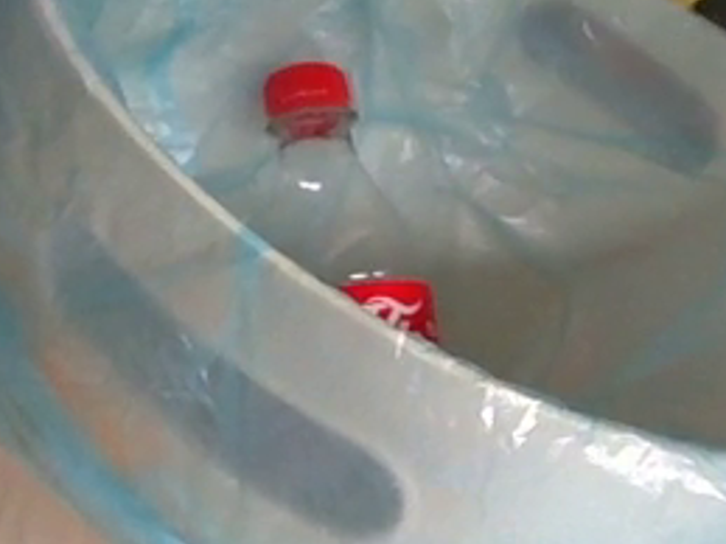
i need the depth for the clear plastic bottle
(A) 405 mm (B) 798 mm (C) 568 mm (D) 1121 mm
A
